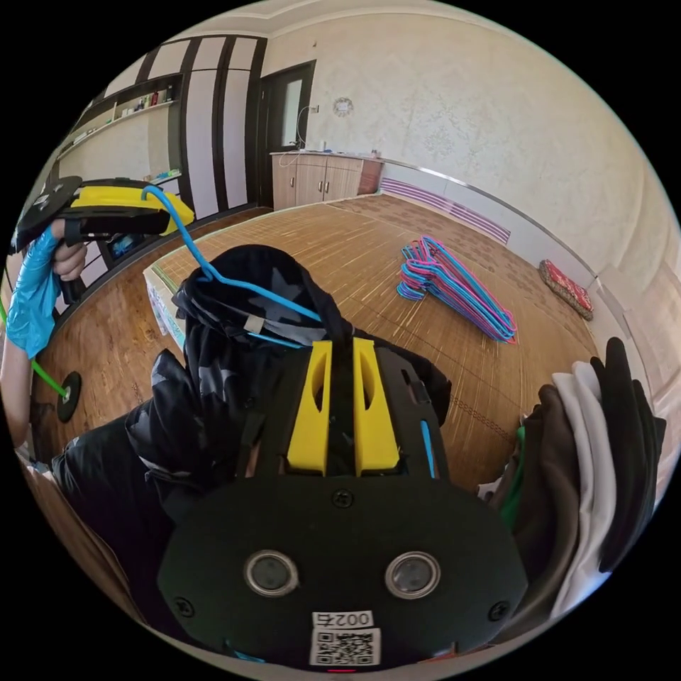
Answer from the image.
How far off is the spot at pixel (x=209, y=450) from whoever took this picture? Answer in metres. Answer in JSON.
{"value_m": 0.329}
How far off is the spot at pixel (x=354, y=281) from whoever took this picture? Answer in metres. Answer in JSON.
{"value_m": 0.812}
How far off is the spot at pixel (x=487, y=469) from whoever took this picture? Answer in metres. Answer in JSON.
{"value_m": 0.400}
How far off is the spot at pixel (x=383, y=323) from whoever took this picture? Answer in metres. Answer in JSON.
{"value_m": 0.677}
